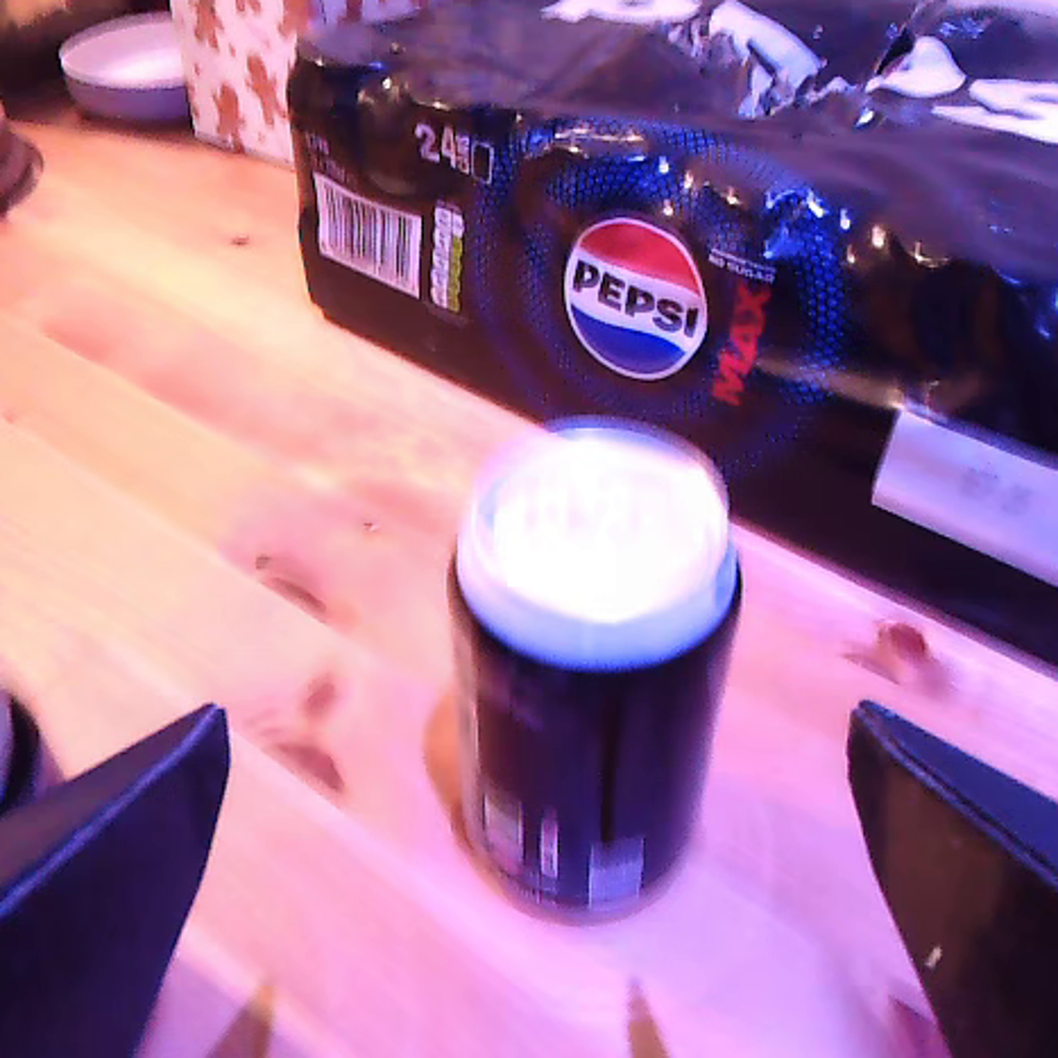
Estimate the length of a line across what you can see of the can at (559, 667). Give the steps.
Actual size ≈ 5.7 cm
Edge pixels: (458, 667), (726, 667)
Size in pixels = 726 - 458 = 268 px
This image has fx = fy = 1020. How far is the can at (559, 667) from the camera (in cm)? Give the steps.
Distance = focal length * actual size / size in pixels = 1020 * 5.7 / 268 = 21.7 cm
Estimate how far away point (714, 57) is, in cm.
39.6
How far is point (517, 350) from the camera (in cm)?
40.9
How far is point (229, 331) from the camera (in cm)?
48.0
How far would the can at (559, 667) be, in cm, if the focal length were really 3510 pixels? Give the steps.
Distance = focal length * actual size / size in pixels = 3510 * 5.7 / 268 = 74.7 cm
